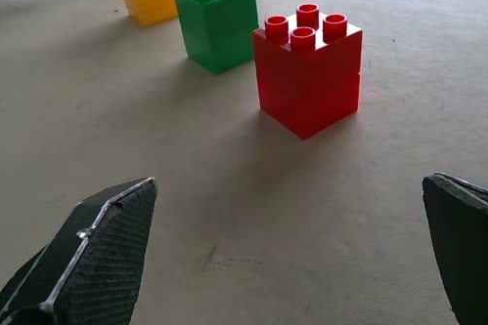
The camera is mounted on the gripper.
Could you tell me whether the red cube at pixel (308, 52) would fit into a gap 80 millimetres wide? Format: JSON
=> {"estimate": true}
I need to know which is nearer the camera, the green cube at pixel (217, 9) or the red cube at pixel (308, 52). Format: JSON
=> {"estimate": "red cube"}
